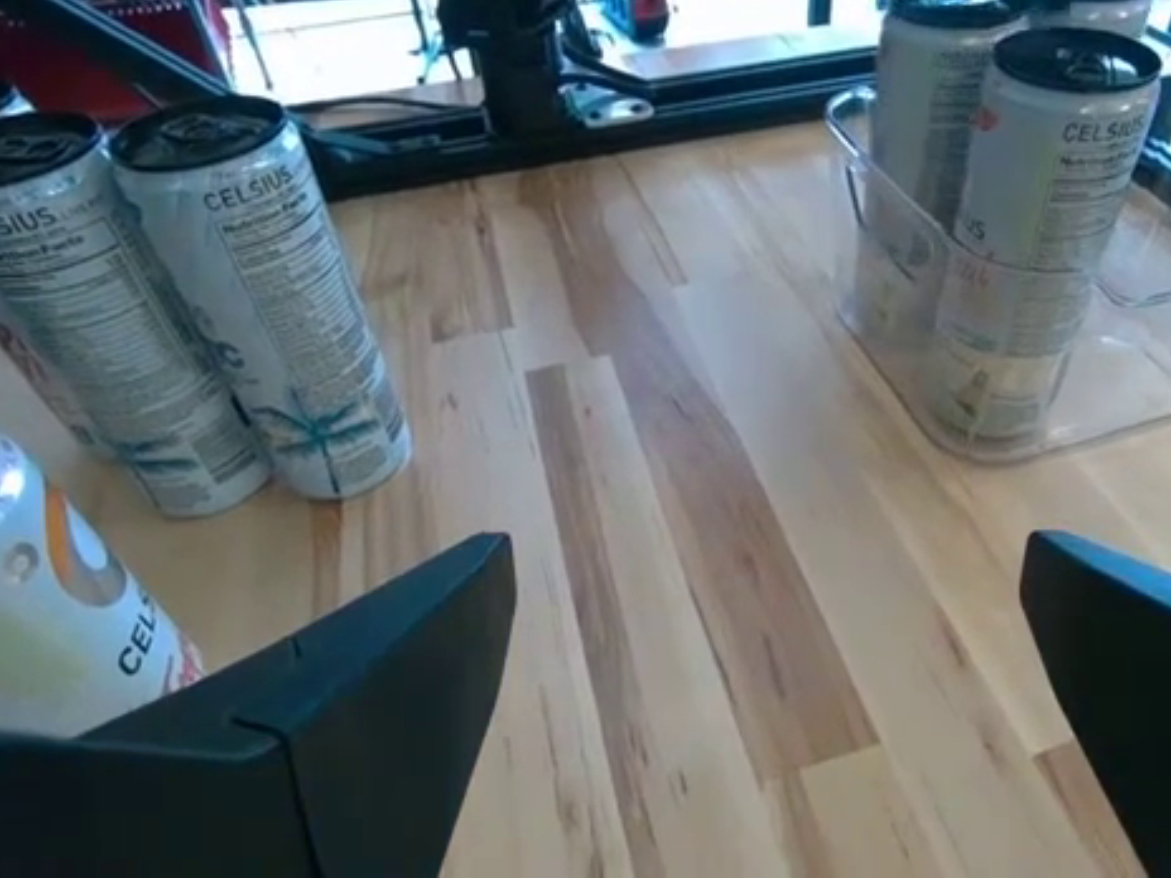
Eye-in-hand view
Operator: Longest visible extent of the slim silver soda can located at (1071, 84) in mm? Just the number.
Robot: 159
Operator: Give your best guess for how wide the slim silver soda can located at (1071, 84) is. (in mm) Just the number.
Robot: 51
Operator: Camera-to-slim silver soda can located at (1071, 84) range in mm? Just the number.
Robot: 261
